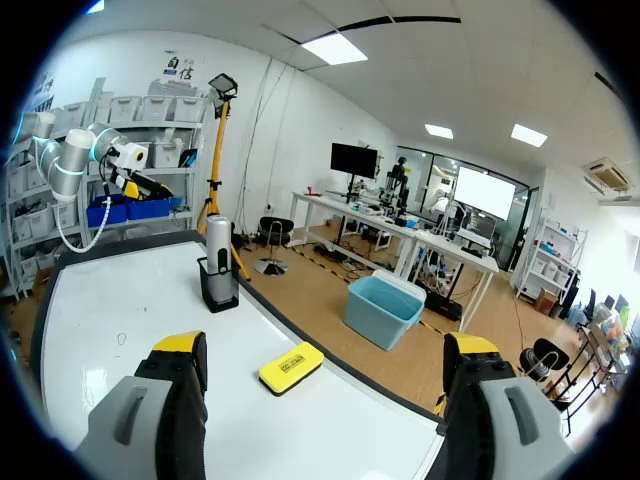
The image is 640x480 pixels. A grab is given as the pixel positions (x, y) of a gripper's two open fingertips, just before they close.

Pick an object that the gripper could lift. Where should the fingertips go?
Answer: [[275, 357], [312, 385]]

